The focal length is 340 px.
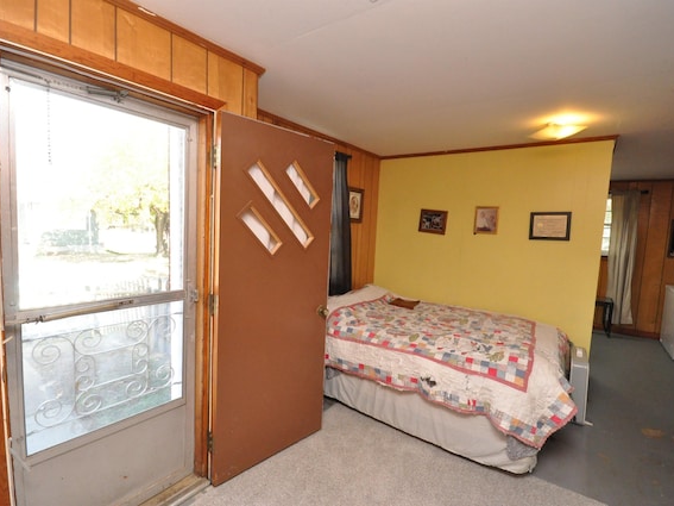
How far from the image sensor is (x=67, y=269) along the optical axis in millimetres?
1474

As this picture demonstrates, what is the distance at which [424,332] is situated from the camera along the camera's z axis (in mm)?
2702

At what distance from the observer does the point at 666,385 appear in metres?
3.45

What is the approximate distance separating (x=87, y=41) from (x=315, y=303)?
5.86ft

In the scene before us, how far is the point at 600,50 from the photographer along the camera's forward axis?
1.63 m

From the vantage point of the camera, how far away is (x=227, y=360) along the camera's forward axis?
187 centimetres

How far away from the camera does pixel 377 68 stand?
1924mm

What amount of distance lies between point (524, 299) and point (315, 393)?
7.82 feet

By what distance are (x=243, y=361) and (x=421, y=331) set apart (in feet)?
4.78

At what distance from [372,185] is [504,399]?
290cm

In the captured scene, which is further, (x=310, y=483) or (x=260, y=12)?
(x=310, y=483)

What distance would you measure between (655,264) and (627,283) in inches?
19.0

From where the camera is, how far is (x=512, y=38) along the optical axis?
5.13 feet

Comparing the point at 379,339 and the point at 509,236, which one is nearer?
the point at 379,339

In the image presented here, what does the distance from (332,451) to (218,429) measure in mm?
821

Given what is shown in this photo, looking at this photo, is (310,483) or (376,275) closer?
(310,483)

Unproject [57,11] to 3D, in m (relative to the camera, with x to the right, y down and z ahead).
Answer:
(-1.05, -0.90, 1.26)

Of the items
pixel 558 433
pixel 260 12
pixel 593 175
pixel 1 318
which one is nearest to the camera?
pixel 1 318

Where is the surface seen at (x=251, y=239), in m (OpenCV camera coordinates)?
(-0.49, -0.08, 1.92)

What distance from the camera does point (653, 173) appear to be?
4.52 meters

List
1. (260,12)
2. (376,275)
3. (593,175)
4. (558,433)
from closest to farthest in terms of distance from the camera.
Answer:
(260,12)
(558,433)
(593,175)
(376,275)

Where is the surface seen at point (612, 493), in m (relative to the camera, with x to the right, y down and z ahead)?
(1.60, 1.39, 1.94)

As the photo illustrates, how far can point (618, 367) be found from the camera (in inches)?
153
